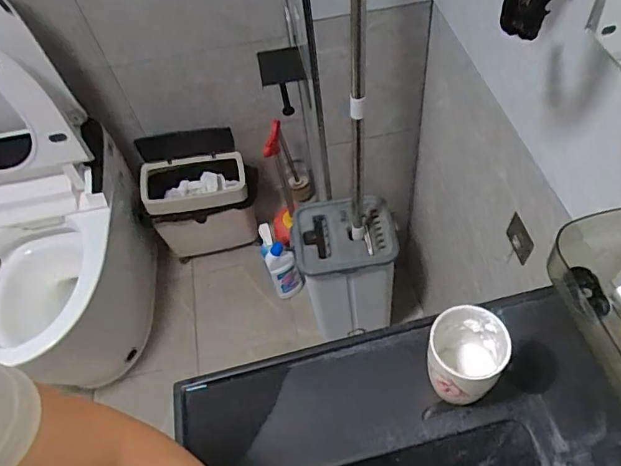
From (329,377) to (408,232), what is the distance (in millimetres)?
910

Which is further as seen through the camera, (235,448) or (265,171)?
(265,171)

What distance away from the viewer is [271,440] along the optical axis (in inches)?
21.18

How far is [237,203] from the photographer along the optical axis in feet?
5.09

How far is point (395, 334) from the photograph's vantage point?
1.906ft

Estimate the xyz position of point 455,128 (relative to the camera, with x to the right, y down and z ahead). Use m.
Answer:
(0.269, -0.194, 0.895)

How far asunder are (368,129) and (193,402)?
74.2 centimetres

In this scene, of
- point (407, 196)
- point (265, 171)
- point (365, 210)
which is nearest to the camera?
point (365, 210)

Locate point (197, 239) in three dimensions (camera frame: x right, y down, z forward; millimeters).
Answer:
(-376, 22, 1672)

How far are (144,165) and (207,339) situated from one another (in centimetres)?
59.8

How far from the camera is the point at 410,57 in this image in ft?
3.46

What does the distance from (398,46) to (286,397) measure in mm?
793

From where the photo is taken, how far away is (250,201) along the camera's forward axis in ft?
5.10

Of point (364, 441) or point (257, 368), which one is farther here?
point (257, 368)

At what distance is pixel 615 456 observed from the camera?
1.567 feet

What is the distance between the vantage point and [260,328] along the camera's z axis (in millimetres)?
1638

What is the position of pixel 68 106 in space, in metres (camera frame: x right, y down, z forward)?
(-0.623, -0.328, 1.321)

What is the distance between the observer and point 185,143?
1.53 m

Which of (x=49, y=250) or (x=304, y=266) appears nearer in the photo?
(x=304, y=266)

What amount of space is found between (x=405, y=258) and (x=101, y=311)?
93.8 cm

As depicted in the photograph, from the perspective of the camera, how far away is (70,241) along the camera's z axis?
1429mm

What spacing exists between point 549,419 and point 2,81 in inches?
49.53

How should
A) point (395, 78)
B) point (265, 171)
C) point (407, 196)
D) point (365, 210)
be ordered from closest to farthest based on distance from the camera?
point (395, 78)
point (365, 210)
point (407, 196)
point (265, 171)
